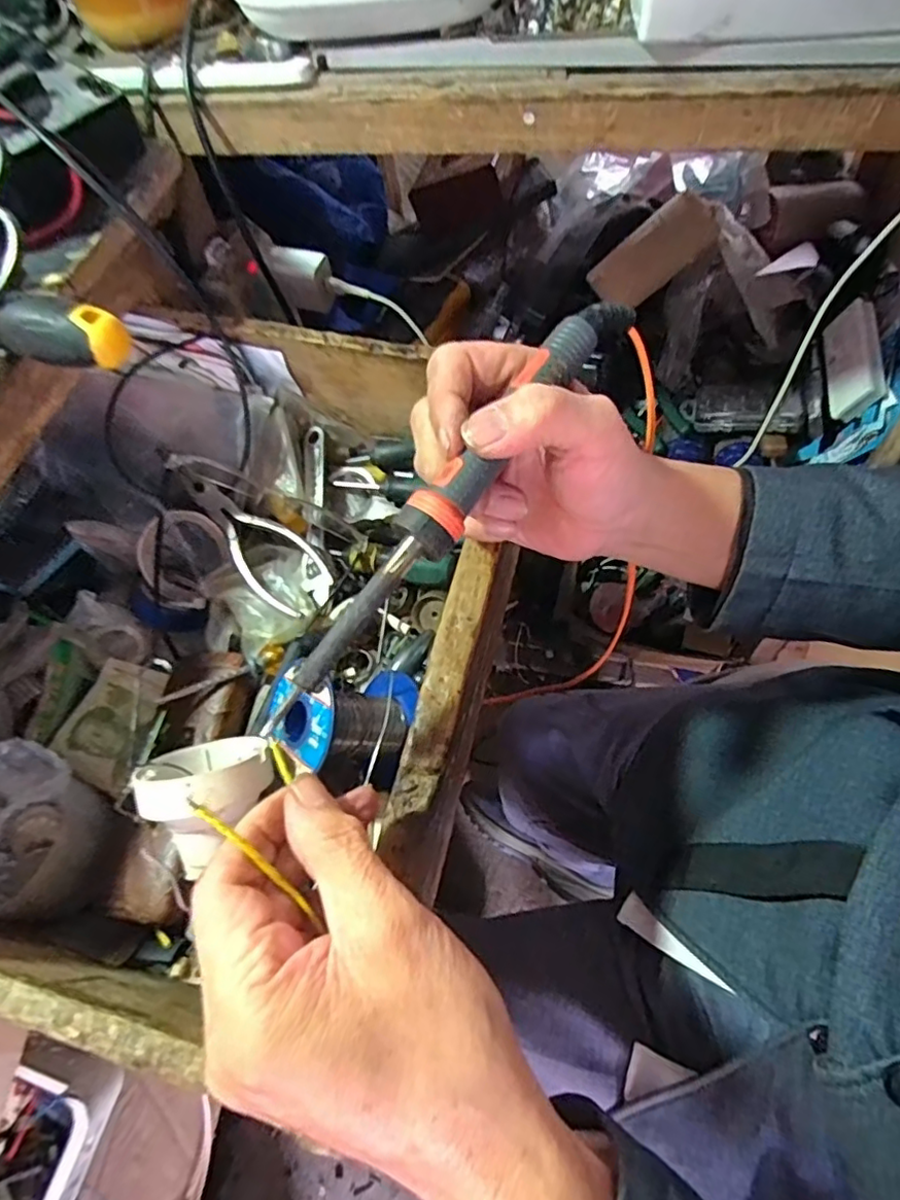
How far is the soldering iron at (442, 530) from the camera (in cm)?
25.6
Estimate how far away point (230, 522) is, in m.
0.409
